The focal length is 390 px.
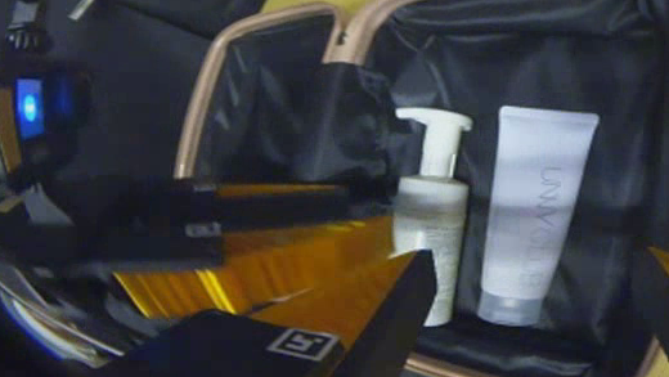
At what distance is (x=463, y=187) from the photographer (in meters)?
0.248

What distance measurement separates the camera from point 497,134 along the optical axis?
24.0cm

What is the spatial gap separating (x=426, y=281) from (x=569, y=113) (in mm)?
154

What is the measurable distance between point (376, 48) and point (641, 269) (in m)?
0.239

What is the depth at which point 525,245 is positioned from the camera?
217 mm

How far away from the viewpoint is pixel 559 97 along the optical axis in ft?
0.686

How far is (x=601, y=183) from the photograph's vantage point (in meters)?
0.188

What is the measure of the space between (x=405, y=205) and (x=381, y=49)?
0.427 feet

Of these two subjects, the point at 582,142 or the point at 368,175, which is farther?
the point at 368,175

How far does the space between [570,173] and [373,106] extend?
0.493ft

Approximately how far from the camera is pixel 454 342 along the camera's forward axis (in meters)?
0.230

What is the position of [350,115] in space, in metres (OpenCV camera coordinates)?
(0.011, -0.058, 0.277)

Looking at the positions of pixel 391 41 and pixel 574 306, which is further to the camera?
pixel 391 41

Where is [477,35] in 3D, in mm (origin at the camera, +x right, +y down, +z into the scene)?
(97, -125, 245)

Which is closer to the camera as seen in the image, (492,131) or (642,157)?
(642,157)

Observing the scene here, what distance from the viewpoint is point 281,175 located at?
0.359m

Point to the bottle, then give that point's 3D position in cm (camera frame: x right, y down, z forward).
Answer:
[432, 206], at (6.3, 1.3, 24.5)

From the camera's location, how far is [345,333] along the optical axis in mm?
101
